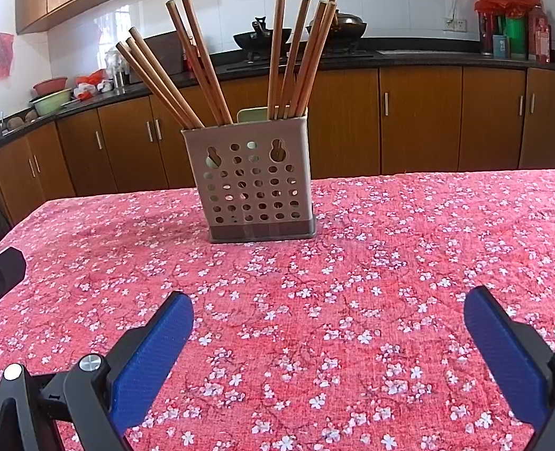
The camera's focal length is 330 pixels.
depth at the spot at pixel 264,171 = 34 centimeters.
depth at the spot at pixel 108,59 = 180 centimeters.
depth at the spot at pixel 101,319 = 29 centimeters.
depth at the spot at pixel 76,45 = 192 centimeters.
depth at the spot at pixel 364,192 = 46 centimeters.
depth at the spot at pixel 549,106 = 119 centimeters.
